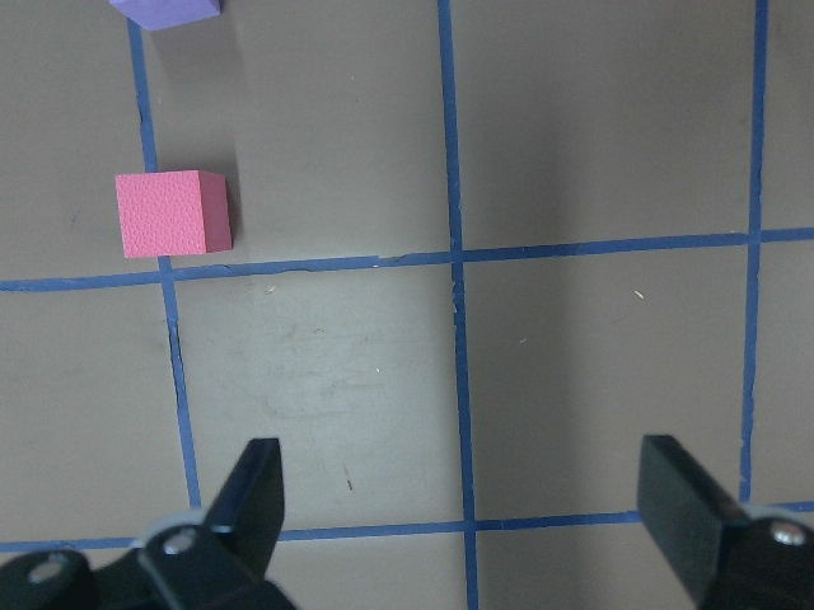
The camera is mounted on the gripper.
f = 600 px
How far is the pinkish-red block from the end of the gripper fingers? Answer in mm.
337
